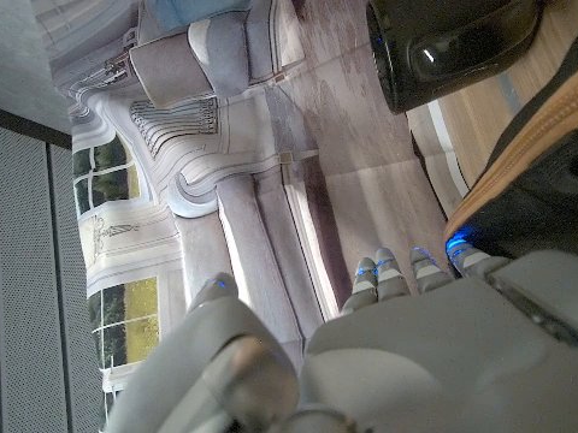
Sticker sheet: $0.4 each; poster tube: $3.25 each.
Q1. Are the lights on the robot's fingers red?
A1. No, they're blue.

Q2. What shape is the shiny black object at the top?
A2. It is roughly cylindrical, like a cup.

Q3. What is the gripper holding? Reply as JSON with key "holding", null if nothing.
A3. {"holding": null}

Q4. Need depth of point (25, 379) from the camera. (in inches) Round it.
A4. 43 inches

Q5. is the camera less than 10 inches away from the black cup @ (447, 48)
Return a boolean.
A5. true

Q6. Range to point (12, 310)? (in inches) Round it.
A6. 45 inches

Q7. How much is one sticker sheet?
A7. One sticker sheet costs $0.4.

